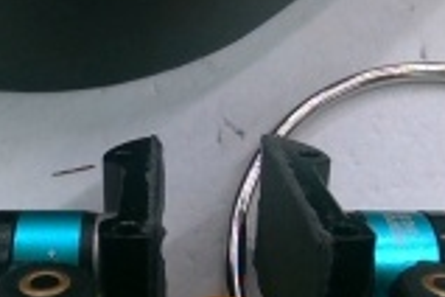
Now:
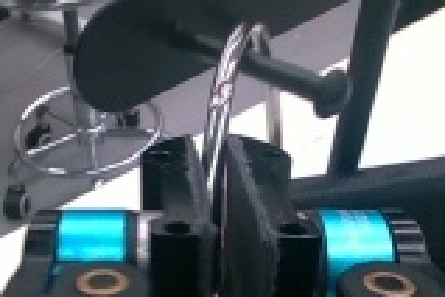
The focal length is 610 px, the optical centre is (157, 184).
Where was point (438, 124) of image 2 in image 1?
out of view
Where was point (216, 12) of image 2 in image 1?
moved
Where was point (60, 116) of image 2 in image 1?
out of view
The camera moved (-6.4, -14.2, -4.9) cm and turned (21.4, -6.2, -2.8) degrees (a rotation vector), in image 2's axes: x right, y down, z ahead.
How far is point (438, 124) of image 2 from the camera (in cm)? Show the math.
Same point in image 1: out of view, so can't triangulate
Depth ≈ 40.6 cm
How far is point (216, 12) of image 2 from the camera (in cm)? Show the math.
Same point in image 1: it moved, so can't triangulate
Depth ≈ 13.7 cm
